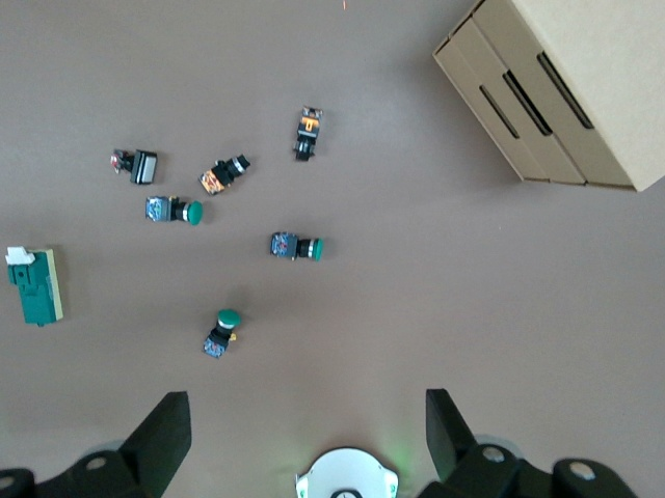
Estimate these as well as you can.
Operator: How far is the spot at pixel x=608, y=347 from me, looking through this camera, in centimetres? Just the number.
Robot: 69.6
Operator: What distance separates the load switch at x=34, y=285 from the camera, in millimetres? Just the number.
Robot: 629
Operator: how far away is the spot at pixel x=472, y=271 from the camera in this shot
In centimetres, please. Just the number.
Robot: 66.7
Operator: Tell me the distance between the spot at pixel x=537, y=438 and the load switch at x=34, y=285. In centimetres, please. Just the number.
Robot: 90.4
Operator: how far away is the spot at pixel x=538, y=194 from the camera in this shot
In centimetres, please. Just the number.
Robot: 64.0
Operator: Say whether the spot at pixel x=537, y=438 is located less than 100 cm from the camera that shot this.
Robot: yes
